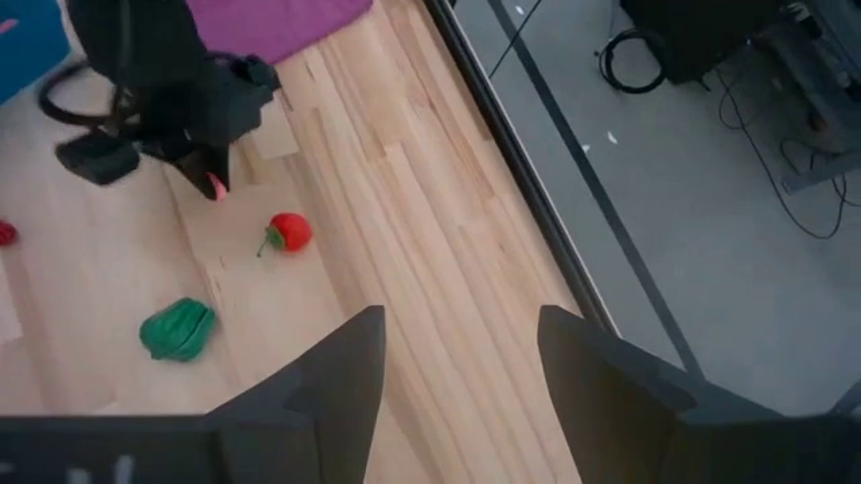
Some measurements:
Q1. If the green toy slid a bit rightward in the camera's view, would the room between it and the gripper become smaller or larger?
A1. smaller

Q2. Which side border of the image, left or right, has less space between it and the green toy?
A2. left

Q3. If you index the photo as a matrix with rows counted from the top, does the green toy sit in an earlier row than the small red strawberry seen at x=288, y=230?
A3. no

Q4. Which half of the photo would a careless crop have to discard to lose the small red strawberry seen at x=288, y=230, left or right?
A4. left

